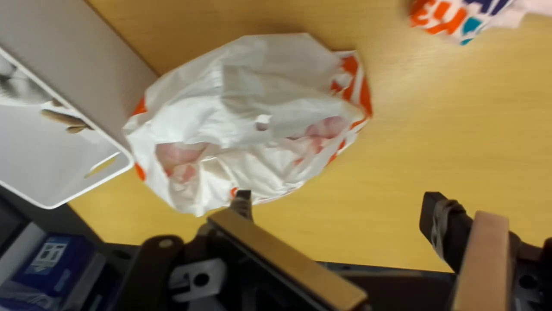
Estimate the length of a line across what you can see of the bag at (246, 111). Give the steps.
Physical span ≈ 19.8 cm
Opposite edges: (217, 48), (284, 194)
Span in pixels = √((284 - 217)² + (194 - 48)²) = 161 px
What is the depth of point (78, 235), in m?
3.50
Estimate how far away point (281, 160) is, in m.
0.39
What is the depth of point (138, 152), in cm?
41.6
